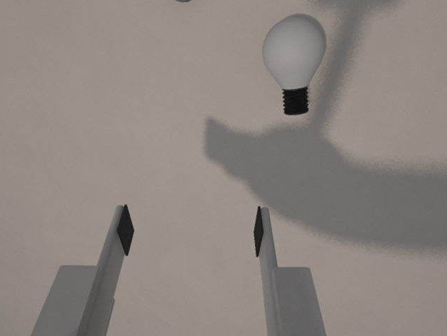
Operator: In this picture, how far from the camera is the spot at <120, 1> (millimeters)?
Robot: ~226 mm
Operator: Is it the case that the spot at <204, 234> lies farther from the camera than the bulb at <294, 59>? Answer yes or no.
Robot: yes
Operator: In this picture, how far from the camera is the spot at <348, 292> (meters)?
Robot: ~0.273 m
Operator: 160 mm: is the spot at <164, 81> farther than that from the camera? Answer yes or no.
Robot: yes
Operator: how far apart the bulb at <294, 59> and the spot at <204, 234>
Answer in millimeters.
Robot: ~192 mm
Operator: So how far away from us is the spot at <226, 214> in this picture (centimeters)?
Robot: ~28.1 cm
